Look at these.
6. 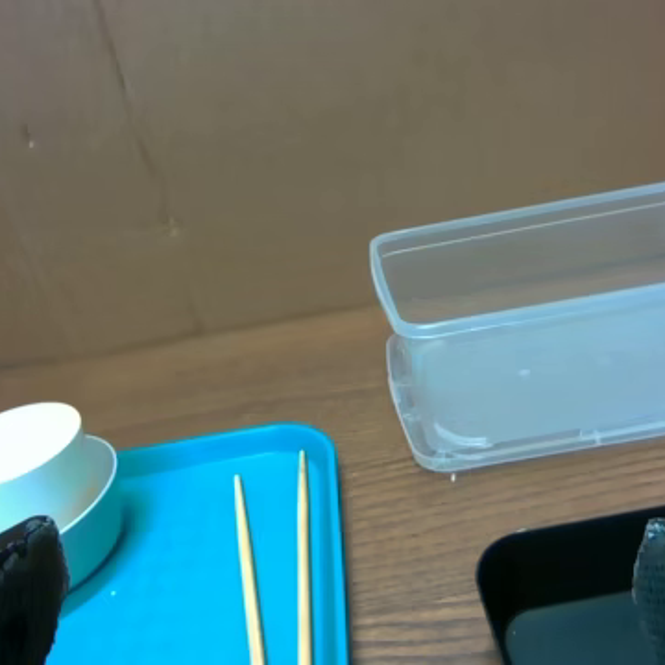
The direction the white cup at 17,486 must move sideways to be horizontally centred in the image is right.
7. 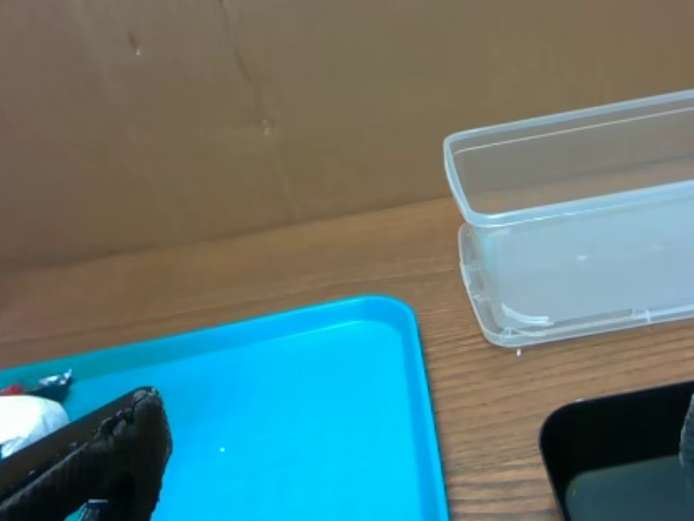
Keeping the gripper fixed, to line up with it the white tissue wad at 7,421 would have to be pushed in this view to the right.
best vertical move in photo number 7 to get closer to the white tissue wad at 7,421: down
